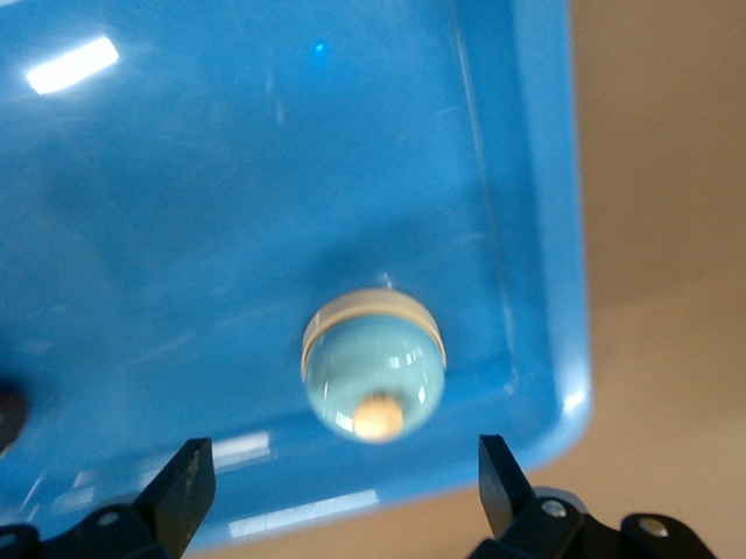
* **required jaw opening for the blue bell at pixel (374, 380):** 6.2cm.
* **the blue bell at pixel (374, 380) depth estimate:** 17.4cm.
